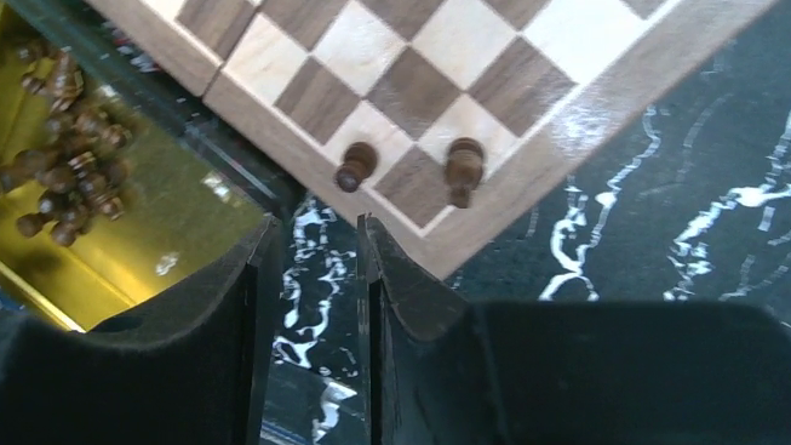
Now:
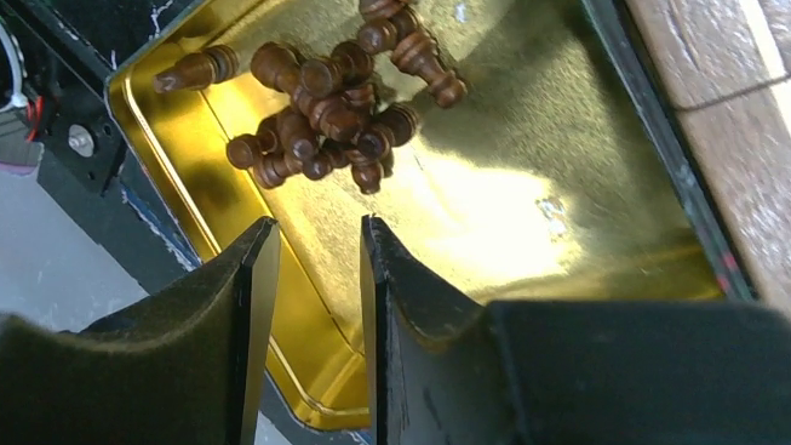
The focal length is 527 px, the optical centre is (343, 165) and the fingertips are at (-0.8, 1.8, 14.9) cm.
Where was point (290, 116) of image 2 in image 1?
[48, 192]
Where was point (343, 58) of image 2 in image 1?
[59, 143]
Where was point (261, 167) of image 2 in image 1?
[54, 235]
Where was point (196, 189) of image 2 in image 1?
[26, 270]
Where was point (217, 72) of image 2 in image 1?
[3, 185]
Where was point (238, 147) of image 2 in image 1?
[24, 225]
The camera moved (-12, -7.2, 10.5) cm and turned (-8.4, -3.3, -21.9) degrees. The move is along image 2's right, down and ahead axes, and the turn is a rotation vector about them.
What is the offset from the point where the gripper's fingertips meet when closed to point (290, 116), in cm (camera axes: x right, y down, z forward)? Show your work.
Match in image 1: (48, 192)
Lens distortion: small
With the camera's turn undone = (48, 192) rotated by (8.4, 3.3, 21.9) degrees = (107, 11)
Disparity in x = 107 − 290 = -183 px
Pixels from centre = 107 − 343 = -236 px
Depth = (focal length × move right − pixels from centre × move ahead) ÷ disparity = (527 × (-12) − (-236) × 10.5) ÷ (-183) = (-6324 − (-2478)) ÷ (-183) = -3846 ÷ (-183) = 21.0 cm
Right of the camera = (x − centre x) × depth ÷ focal length = (290 − 343) × 21.0 ÷ 527 = -2.1 cm
Down from the camera = (y − centre y) × depth ÷ focal length = (116 − 165) × 21.0 ÷ 527 = -2.0 cm
From the fingertips = (right, down, depth) − fingertips = (-2.1, -2.0, 21.0) − (-0.8, 1.8, 14.9) = (-1.3, -3.8, 6.1) cm
Between the fingers? no
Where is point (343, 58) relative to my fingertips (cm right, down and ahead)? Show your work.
Match in image 1: (59, 143)
Lens distortion: small
With the camera's turn undone = (59, 143) rotated by (8.4, 3.3, 21.9) degrees = (131, -32)
Disparity in x = 131 − 343 = -212 px
Pixels from centre = 131 − 343 = -212 px
Depth = (focal length × move right − pixels from centre × move ahead) ÷ disparity = (527 × (-12) − (-212) × 10.5) ÷ (-212) = (-6324 − (-2226)) ÷ (-212) = -4098 ÷ (-212) = 19.3 cm
Right of the camera = (x − centre x) × depth ÷ focal length = (343 − 343) × 19.3 ÷ 527 = 0.0 cm
Down from the camera = (y − centre y) × depth ÷ focal length = (58 − 165) × 19.3 ÷ 527 = -3.9 cm
From the fingertips = (right, down, depth) − fingertips = (0.0, -3.9, 19.3) − (-0.8, 1.8, 14.9) = (0.8, -5.7, 4.4) cm
Between the fingers? no
